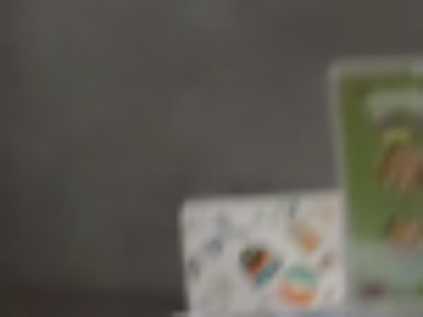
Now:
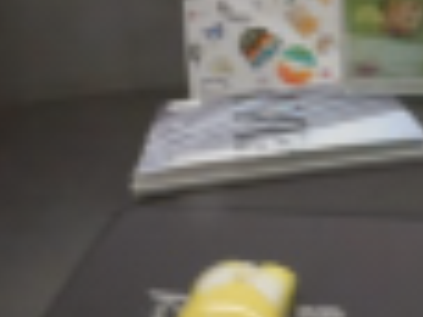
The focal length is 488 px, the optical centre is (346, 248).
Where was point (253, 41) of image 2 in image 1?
[254, 258]
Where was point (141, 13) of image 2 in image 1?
[138, 212]
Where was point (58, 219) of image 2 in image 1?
out of view
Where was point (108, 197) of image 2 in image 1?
out of view
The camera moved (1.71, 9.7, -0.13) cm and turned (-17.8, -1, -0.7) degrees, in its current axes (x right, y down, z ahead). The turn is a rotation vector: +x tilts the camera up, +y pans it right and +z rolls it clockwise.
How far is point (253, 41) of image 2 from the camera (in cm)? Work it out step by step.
Same point in image 1: (254, 258)
Lens distortion: too large to triangulate
Depth ≈ 61.3 cm
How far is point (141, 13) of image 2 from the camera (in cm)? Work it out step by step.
Same point in image 1: (138, 212)
Lens distortion: too large to triangulate
Depth ≈ 63.7 cm
